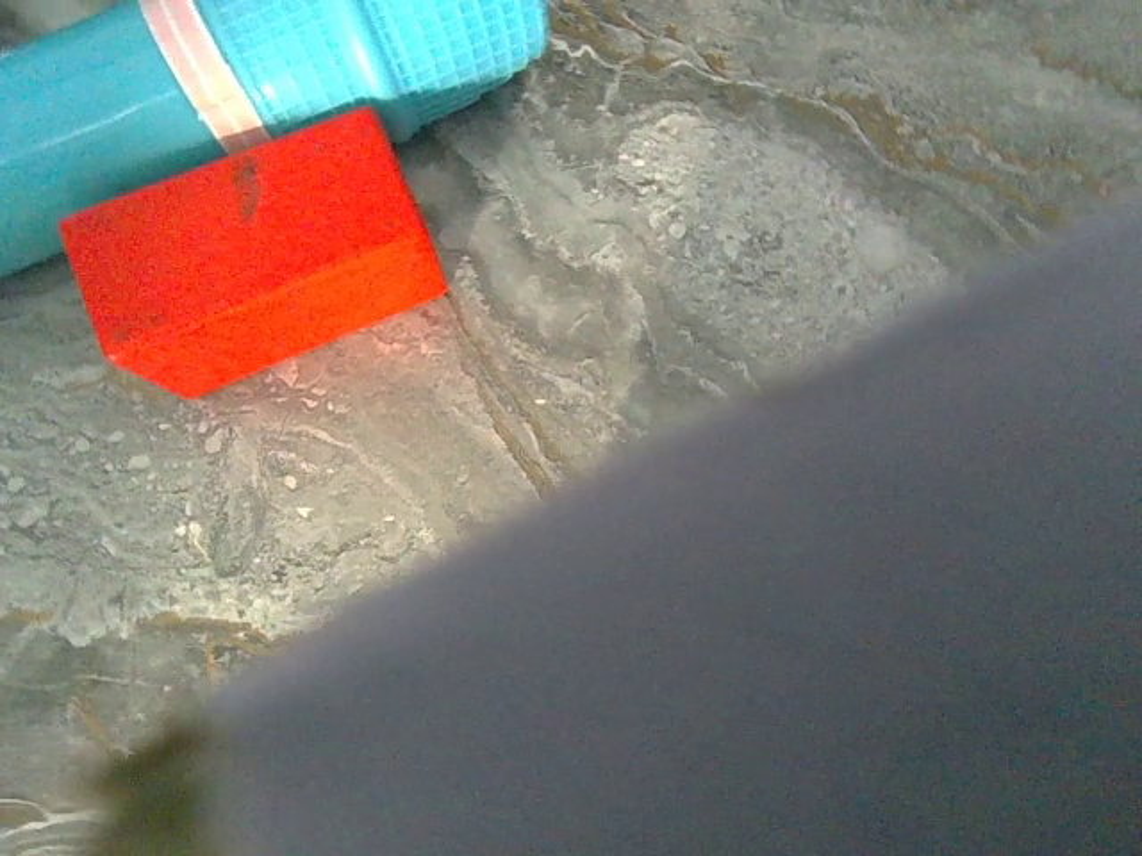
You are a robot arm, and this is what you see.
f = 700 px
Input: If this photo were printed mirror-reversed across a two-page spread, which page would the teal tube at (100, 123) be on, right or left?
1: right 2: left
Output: 1: right
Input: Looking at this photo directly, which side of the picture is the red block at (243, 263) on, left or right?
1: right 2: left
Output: 2: left
